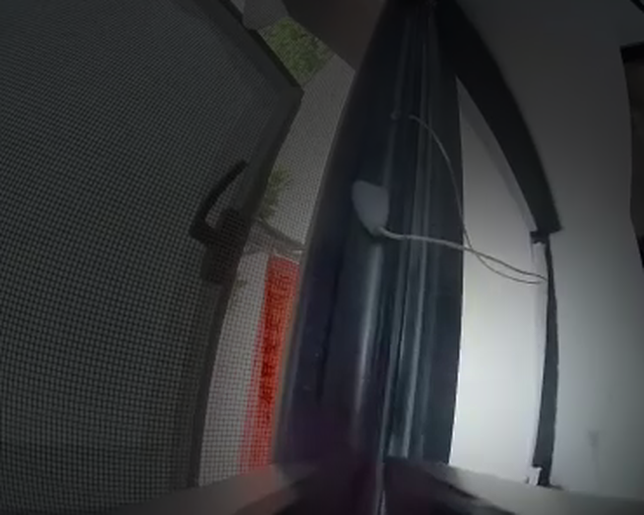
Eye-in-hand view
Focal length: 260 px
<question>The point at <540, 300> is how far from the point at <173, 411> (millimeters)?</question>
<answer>1009 millimeters.</answer>
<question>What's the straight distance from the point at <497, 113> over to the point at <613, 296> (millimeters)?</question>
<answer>673 millimeters.</answer>
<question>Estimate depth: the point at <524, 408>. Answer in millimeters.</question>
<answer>507 millimeters.</answer>
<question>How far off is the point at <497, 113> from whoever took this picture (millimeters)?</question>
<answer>530 millimeters.</answer>
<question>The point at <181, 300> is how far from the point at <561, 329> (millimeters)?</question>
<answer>1003 millimeters.</answer>
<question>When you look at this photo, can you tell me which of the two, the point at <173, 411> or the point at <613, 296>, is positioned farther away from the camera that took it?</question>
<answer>The point at <613, 296>.</answer>
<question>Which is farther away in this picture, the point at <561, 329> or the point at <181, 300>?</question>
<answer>The point at <561, 329>.</answer>
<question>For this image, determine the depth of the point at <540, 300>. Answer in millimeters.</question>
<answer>680 millimeters.</answer>
